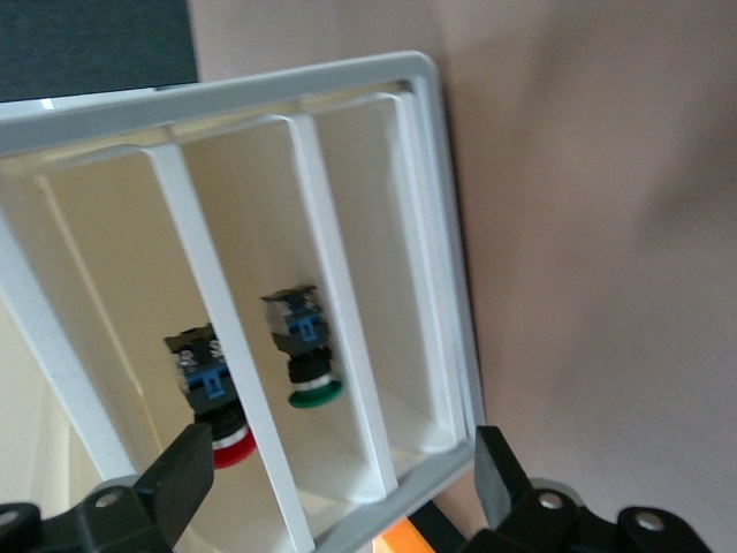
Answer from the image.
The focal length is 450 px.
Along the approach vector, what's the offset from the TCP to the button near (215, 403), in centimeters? 8.3 cm in the pointing direction.
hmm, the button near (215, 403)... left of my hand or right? Going by the photo, left.
